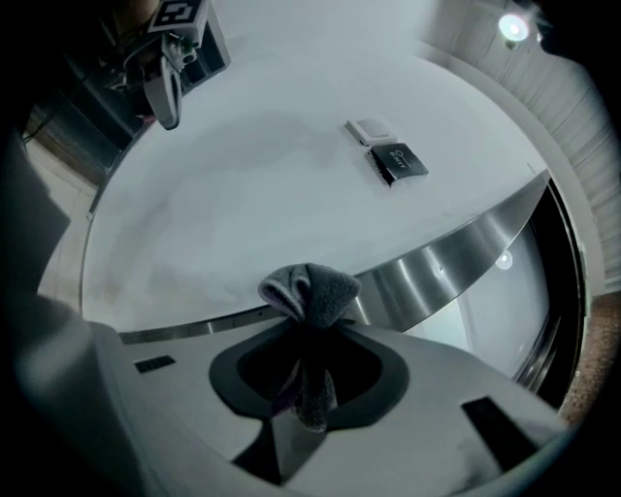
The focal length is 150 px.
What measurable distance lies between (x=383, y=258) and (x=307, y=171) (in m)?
0.186

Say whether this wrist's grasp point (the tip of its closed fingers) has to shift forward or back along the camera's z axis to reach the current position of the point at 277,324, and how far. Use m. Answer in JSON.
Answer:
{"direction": "back", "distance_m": 0.024}

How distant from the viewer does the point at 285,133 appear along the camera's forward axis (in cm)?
27.3

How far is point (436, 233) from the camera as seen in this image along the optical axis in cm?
18.9

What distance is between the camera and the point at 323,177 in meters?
0.229

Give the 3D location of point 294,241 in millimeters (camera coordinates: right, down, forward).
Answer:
(-23, -2, 199)

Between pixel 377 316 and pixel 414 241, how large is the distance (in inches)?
5.01

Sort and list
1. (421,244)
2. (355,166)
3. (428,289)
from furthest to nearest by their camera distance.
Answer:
1. (355,166)
2. (421,244)
3. (428,289)

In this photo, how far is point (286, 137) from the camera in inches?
10.54

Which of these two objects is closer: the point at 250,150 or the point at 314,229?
the point at 314,229

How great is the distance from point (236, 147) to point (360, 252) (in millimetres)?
338

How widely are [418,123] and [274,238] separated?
1.576ft

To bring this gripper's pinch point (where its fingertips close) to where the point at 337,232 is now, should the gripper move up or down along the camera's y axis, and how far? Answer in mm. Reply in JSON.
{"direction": "up", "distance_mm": 67}

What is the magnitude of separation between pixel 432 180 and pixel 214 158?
45.9cm

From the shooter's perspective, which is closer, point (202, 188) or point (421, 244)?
point (421, 244)

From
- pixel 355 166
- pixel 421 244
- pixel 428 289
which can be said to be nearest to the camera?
pixel 428 289

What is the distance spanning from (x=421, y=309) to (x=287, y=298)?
0.495ft

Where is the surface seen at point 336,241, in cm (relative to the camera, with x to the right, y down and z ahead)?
(3.5, -0.1, 19.6)

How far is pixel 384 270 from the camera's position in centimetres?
15.1

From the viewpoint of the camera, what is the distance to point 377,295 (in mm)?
143

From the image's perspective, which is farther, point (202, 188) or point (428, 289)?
point (202, 188)

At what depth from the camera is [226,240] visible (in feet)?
0.673

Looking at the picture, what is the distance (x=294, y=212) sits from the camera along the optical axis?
21.2cm

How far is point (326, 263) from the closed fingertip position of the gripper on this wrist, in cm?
9.0

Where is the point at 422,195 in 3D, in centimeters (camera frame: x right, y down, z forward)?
(19.5, -8.2, 21.0)

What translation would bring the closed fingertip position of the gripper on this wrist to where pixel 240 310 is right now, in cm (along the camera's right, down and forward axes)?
(-8.8, 3.8, 6.6)

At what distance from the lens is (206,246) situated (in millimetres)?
204
